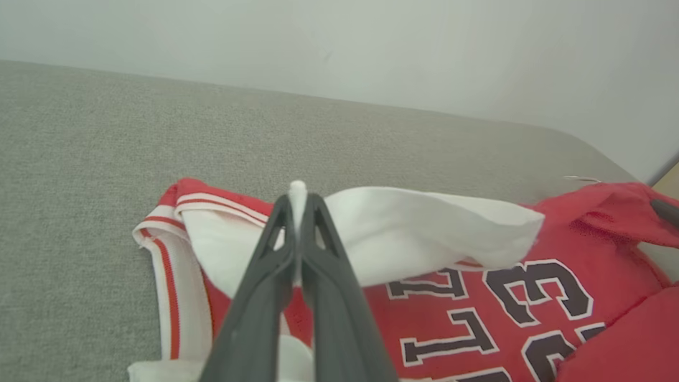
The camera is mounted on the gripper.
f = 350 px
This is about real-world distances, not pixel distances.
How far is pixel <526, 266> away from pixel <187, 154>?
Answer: 0.249 meters
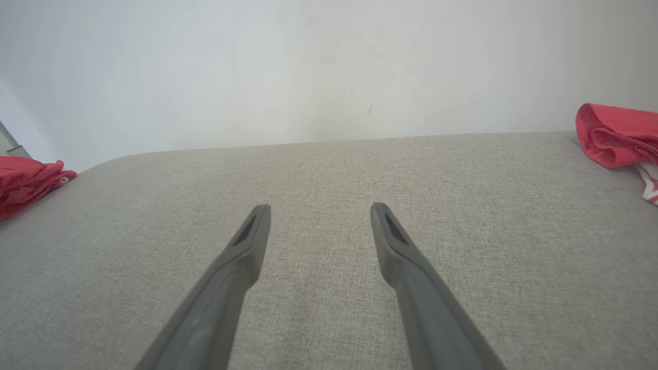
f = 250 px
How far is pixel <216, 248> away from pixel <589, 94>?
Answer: 0.565 meters
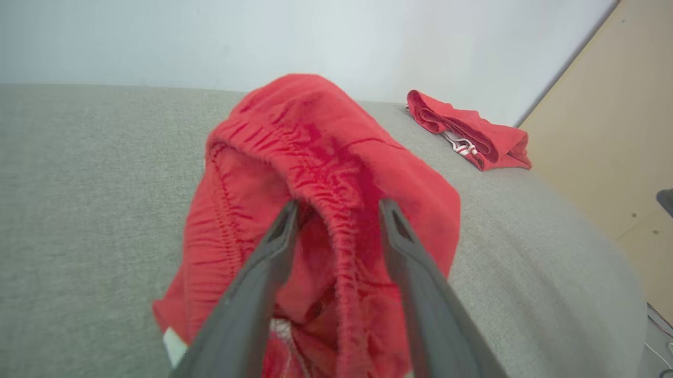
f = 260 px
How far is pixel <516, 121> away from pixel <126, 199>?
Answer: 1.244 meters
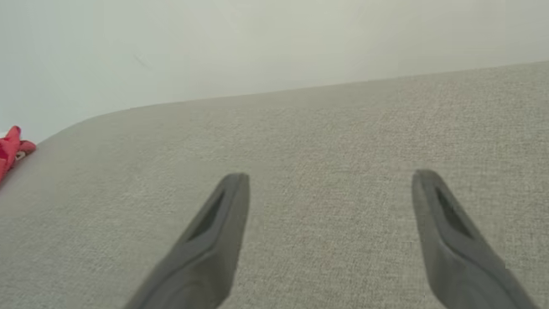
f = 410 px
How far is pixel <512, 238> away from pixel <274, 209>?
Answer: 0.125 meters
